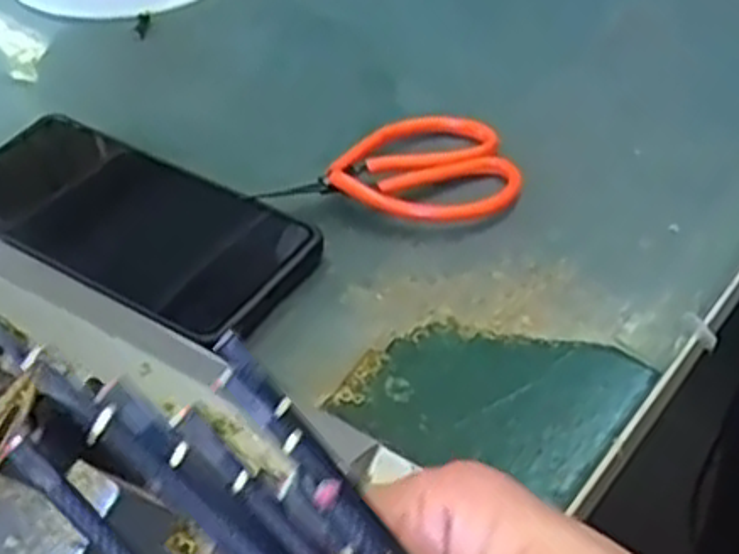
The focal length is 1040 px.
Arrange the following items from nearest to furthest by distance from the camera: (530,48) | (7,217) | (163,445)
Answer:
(163,445) < (7,217) < (530,48)

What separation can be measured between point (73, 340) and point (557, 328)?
182 mm

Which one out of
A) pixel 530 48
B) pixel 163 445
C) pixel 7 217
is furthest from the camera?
pixel 530 48

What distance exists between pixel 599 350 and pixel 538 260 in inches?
2.06

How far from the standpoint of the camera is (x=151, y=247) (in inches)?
17.05

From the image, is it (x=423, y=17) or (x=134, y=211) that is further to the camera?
(x=423, y=17)

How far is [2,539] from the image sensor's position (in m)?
0.230

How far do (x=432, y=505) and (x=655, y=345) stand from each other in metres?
0.230

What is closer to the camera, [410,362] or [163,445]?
[163,445]

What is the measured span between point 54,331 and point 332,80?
218mm

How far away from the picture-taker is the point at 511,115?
49.6 cm

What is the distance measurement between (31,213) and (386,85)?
0.186 metres

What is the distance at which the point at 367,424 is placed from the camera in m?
0.376

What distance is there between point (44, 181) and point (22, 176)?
11mm

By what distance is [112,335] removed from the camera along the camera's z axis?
1.237ft

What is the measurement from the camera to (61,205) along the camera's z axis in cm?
45.2

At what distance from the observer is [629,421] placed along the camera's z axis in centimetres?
37.4

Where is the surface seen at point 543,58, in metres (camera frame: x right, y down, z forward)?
(0.089, -0.111, 0.533)

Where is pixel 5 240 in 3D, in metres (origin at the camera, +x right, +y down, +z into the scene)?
(-0.151, -0.015, 0.432)

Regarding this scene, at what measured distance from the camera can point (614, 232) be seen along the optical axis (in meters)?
0.446

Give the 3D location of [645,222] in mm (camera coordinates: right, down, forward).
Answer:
(118, -24, 450)

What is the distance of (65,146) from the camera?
18.87 inches
